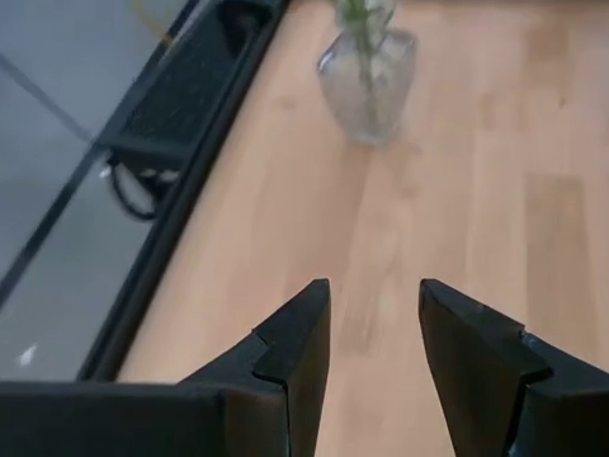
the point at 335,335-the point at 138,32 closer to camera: the point at 335,335
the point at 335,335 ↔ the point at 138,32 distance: 252.0 centimetres
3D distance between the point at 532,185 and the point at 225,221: 28.0 centimetres
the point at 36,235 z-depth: 168.7 centimetres
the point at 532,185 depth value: 34.7 centimetres
